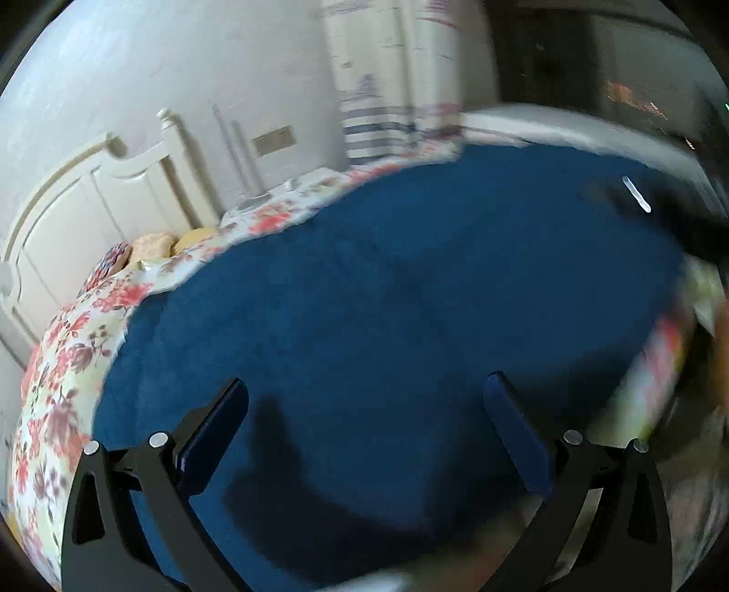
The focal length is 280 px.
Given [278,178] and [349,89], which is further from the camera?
[278,178]

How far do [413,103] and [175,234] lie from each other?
3.480ft

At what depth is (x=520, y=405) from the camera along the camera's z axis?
0.081 metres

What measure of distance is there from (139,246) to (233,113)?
0.656 metres

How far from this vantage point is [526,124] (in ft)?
1.359

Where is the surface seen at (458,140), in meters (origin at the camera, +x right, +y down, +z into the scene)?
(0.224, -0.392, 0.577)

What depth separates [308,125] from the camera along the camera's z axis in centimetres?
103.3

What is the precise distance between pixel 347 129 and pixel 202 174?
2.065 feet

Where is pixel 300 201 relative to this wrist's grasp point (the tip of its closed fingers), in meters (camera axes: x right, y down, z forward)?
(-0.114, -0.209, 0.331)

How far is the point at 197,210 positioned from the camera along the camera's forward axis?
984 millimetres

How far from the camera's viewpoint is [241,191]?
3.484ft

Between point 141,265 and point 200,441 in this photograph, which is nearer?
point 200,441

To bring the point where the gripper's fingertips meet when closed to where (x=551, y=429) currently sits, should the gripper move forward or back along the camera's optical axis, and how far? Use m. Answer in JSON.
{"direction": "back", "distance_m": 0.064}

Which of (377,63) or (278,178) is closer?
(377,63)

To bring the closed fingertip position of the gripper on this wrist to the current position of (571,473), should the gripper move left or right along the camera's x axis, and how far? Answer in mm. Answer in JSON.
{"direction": "right", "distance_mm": 53}

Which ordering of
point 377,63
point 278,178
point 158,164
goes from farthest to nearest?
point 278,178, point 158,164, point 377,63

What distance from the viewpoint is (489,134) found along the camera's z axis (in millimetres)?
521

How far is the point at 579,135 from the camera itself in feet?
1.056

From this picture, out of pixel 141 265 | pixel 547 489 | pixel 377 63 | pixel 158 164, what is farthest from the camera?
pixel 158 164

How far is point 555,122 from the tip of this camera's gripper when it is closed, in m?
0.628

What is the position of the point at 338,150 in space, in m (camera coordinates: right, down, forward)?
(-0.128, -0.691, 1.148)

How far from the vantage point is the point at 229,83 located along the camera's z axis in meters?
0.779

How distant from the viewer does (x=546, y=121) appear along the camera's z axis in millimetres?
409

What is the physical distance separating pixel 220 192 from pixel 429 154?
36.54 inches

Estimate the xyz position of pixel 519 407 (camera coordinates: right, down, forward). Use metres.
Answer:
(0.052, 0.036, 0.081)

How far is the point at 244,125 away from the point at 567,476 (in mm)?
1291

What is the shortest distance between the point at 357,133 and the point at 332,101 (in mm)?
336
